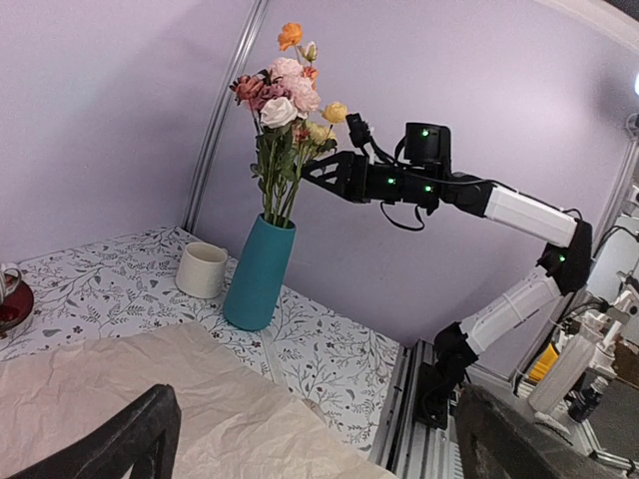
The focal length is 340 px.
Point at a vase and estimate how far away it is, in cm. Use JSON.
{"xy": [258, 278], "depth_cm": 58.3}
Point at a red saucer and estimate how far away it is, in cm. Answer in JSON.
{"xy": [21, 301], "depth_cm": 39.3}
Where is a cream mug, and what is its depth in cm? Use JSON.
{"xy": [203, 264], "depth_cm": 63.0}
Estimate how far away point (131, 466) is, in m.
0.063
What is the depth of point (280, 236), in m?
0.564
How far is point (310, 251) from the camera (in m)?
0.882
